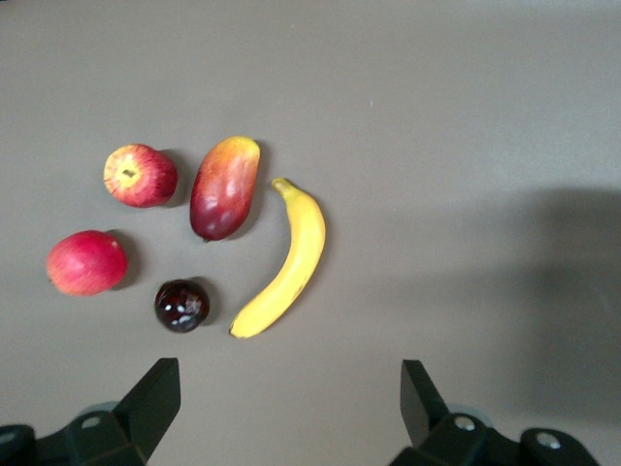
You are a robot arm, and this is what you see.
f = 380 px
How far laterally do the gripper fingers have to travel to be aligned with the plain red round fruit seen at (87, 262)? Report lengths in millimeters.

left: 239 mm

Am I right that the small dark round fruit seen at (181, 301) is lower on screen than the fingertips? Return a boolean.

false

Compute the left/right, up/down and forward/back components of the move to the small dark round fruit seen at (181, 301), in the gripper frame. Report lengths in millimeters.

left: 136 mm; down: 31 mm; forward: 248 mm

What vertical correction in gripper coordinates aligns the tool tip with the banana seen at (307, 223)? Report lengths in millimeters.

up: 55 mm

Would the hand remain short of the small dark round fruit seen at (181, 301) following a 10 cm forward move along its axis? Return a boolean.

true

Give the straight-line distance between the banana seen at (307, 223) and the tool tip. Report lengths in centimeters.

25.9 cm

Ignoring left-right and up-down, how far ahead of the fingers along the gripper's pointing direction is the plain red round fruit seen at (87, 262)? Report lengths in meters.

0.249 m

